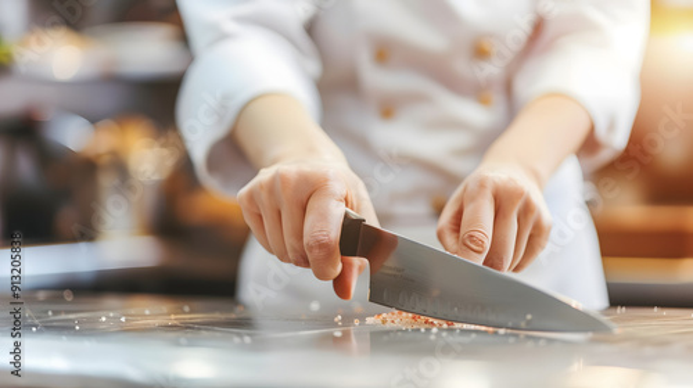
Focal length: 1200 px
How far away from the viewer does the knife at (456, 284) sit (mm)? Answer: Around 916 mm.
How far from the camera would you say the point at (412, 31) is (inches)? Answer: It's about 50.8 in away.
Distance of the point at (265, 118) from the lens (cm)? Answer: Roughly 111.4 cm.
